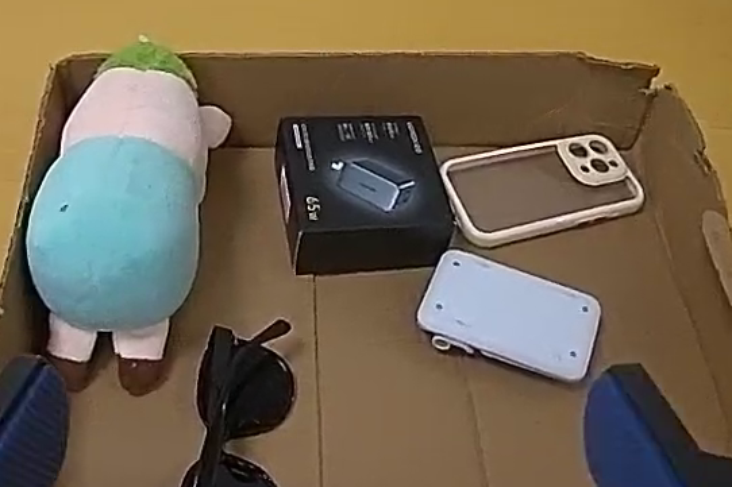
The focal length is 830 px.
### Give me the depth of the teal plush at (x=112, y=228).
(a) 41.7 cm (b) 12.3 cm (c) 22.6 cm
(a)

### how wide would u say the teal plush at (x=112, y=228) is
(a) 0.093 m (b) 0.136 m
(a)

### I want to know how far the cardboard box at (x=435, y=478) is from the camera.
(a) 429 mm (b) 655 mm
(a)

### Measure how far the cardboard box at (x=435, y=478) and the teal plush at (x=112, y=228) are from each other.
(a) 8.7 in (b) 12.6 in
(a)

